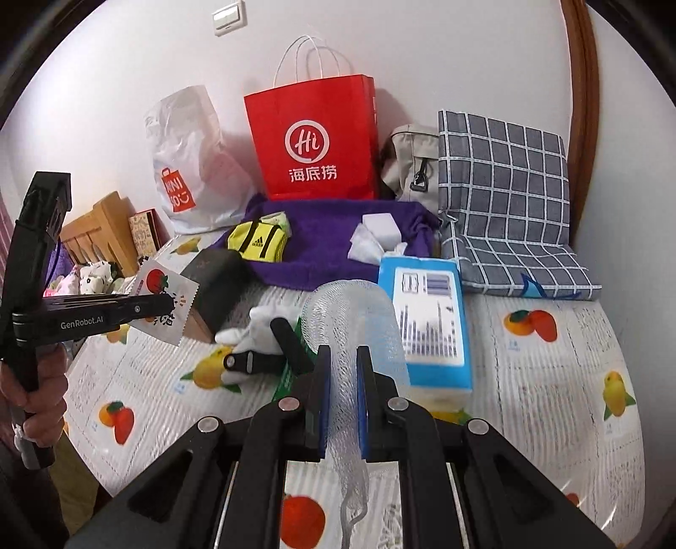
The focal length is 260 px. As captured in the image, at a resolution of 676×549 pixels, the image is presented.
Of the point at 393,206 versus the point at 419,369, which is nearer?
the point at 419,369

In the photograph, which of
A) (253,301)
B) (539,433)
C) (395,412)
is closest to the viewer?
(395,412)

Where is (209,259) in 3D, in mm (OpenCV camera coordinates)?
(-186, -37, 327)

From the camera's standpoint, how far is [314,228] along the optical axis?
1.545ft

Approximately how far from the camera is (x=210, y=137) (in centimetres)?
39.7

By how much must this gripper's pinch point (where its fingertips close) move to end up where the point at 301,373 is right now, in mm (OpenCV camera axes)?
(-42, 47, 109)

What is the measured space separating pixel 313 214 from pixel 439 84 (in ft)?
1.28

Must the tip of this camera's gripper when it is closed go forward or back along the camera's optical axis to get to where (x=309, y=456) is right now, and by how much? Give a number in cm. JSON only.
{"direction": "back", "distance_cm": 7.0}

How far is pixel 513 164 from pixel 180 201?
64.1 cm

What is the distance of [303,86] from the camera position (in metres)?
0.35

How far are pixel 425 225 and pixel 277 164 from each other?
30.9 centimetres

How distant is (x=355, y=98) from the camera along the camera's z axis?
1.167 feet

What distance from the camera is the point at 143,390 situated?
0.24 metres

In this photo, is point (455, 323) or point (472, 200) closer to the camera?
point (455, 323)

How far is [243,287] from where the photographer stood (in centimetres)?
36.0

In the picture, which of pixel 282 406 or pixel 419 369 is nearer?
pixel 282 406

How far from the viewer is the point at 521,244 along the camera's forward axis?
371 mm

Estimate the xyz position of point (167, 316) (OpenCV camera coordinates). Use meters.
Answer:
(-0.158, 0.027, 0.195)

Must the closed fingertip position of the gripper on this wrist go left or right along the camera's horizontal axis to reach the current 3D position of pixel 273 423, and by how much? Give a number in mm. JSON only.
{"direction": "left", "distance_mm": 20}

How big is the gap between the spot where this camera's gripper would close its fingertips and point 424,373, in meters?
0.09

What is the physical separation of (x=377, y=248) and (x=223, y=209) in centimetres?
34.4

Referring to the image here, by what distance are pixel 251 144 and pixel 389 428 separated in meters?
0.67

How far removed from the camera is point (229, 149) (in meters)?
0.56

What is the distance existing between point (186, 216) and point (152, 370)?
35.6 centimetres

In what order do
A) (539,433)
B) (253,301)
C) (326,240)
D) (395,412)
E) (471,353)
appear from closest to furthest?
(395,412) → (539,433) → (471,353) → (253,301) → (326,240)

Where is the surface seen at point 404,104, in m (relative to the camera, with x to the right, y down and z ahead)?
(0.127, -0.382, 0.435)

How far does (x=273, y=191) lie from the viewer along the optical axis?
0.51m
